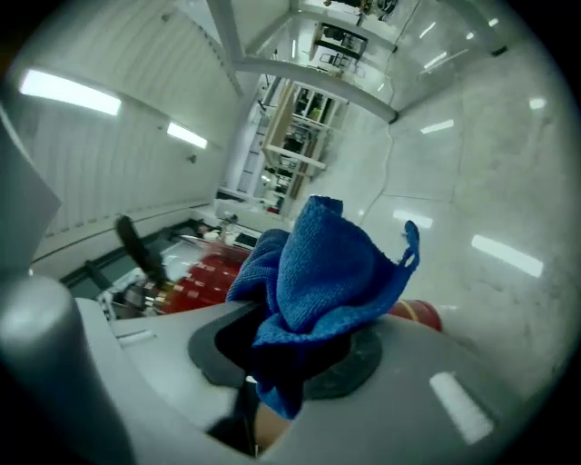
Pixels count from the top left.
> If I'm looking through this camera, how far away is the point at (171, 189) (m)? Round it.
~2.4m.
> If I'm looking through this camera, how far away is the point at (288, 225) (m)? Round it.
~3.2m.
> If I'm looking through this camera, how far away is the point at (245, 217) (m)? Round it.
~3.1m.
> If I'm looking through this camera, how far away is the point at (393, 217) (m)? Round it.
~0.4m.
> If I'm looking through this camera, how far away is the point at (229, 119) (m)? Round it.
~3.1m.
> If I'm looking through this camera, how far away is the point at (192, 152) (m)? Round it.
~2.5m.
> depth of the point at (399, 234)
(in m) Round it.
~0.3m.
> I'm wondering how far the point at (393, 217) is from the point at (288, 225). (in m) Round it.
~2.8m.
